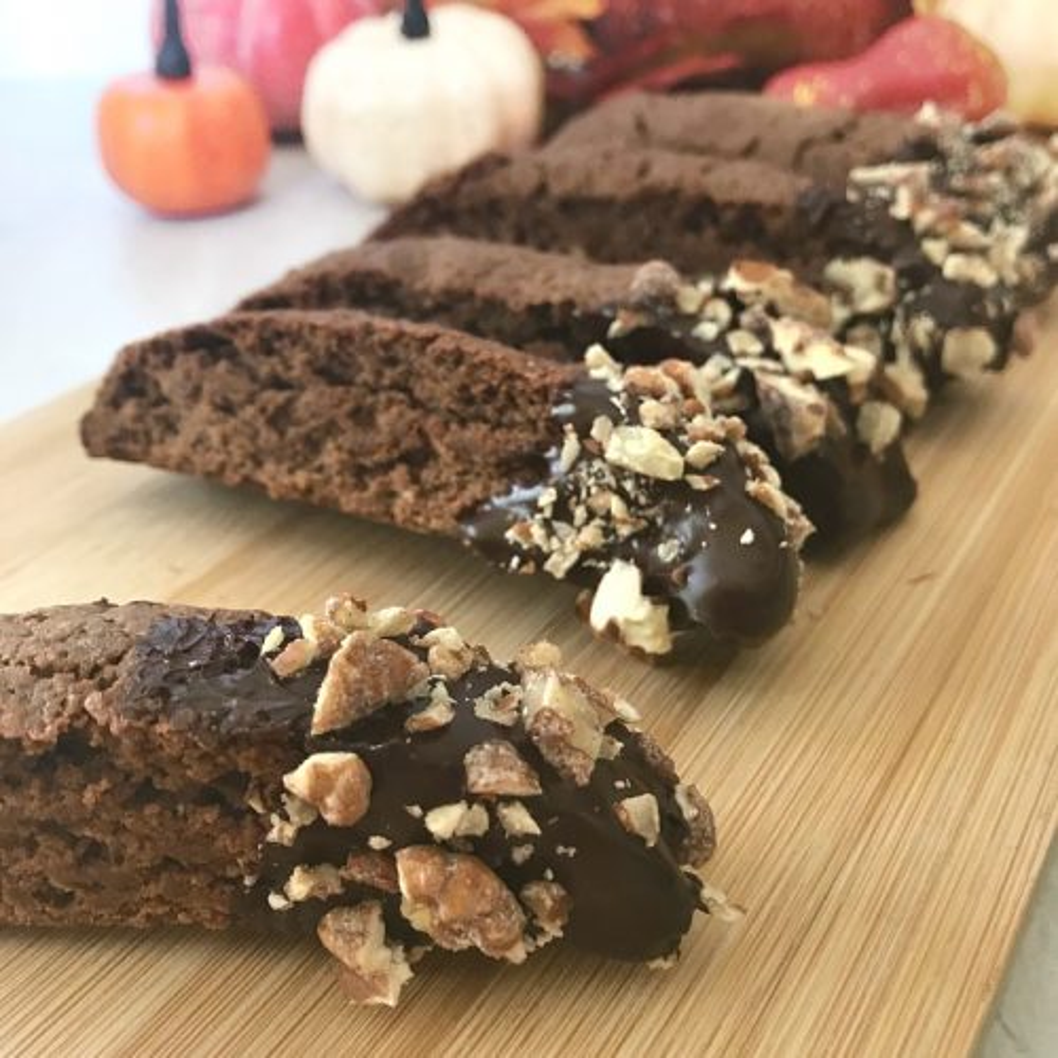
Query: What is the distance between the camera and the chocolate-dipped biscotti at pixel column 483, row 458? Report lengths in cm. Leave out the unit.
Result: 31.6
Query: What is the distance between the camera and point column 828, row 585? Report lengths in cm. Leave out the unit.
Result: 32.2
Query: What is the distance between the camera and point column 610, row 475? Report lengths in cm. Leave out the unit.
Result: 30.2
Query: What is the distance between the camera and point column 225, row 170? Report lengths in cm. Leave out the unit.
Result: 46.8
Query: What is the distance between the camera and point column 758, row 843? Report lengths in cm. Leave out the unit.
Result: 27.2
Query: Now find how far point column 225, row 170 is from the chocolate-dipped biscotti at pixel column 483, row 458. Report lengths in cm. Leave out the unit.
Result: 17.5
